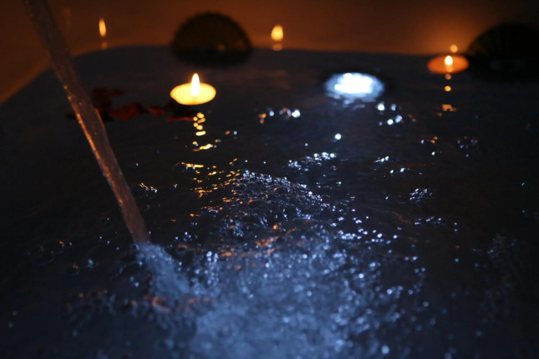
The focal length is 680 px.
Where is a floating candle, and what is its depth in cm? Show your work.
Location: (193, 92)
Edges: (170, 95), (215, 90)
Size in pixels = √((215 - 170)² + (95 - 90)²) = 45 px
Actual size ≈ 4.4 cm
Depth = focal length × actual size / size in pixels = 680 × 4.4 / 45 = 66.5 cm
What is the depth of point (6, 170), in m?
0.574
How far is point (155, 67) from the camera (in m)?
0.726
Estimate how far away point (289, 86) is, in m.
0.684
